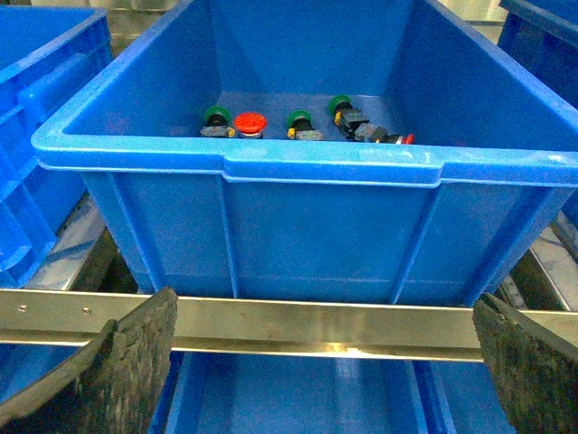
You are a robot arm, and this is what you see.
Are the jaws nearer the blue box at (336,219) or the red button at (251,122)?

Nearer: the blue box

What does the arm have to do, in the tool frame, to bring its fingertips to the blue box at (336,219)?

0.022 m right, 0.045 m down, 0.124 m forward

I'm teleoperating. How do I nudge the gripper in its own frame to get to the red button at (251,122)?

0.060 m left, 0.063 m down, 0.429 m forward

